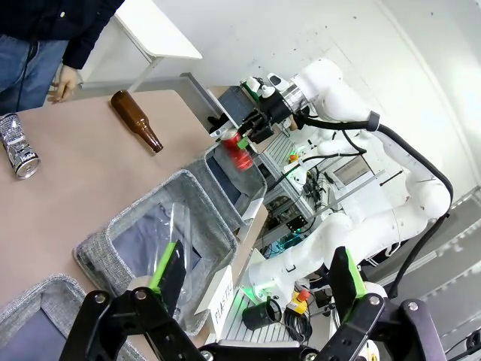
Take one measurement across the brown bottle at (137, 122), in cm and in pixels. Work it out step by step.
Actual size: about 5.5 cm
Edge pixels: (129, 128), (146, 116)
Size in the image = sqrt((146 - 129)^2 + (128 - 116)^2) = 21 px
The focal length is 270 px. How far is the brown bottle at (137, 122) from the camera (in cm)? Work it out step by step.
Depth = focal length * actual size / size in the image = 270 * 5.5 / 21 = 70.7 cm
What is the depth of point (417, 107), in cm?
230.3
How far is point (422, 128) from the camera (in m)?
2.36
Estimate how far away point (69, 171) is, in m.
0.49
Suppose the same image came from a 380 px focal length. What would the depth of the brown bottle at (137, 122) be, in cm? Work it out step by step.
Depth = focal length * actual size / size in the image = 380 * 5.5 / 21 = 99.5 cm
